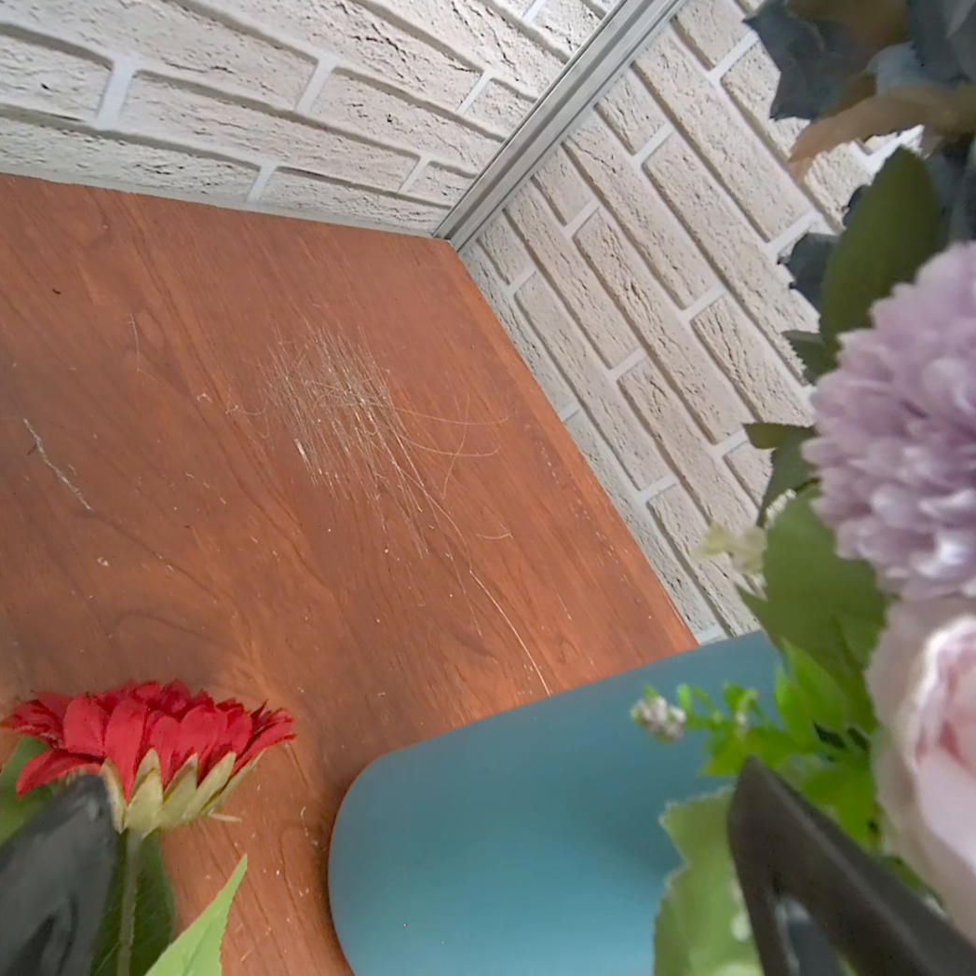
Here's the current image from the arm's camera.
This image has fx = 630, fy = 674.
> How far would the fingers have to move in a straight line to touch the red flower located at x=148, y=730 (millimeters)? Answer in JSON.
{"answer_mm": 146}
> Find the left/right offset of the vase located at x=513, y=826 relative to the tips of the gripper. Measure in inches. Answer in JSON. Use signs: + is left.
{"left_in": -1.3}
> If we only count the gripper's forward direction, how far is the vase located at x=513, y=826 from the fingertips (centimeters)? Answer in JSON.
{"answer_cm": 7.7}
